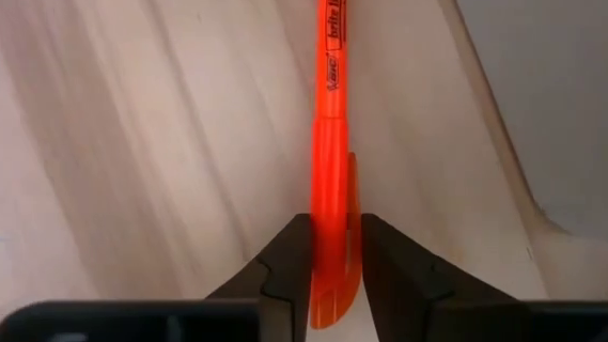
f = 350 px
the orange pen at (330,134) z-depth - 10.4 centimetres.
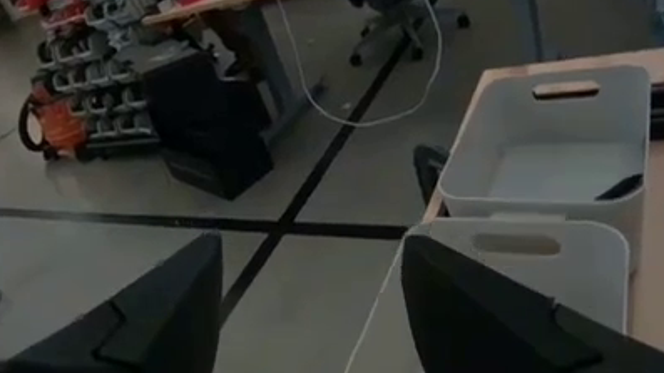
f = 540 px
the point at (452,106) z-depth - 236.3 centimetres.
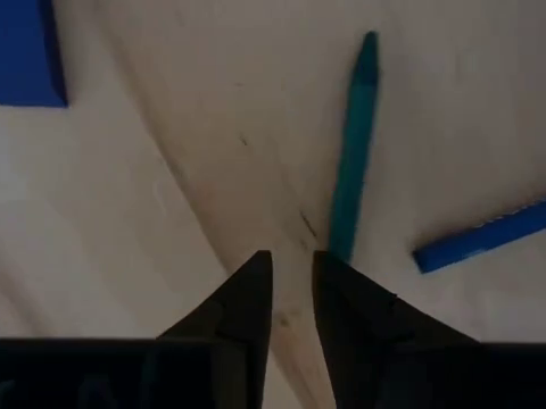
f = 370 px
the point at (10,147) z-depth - 11.1 centimetres.
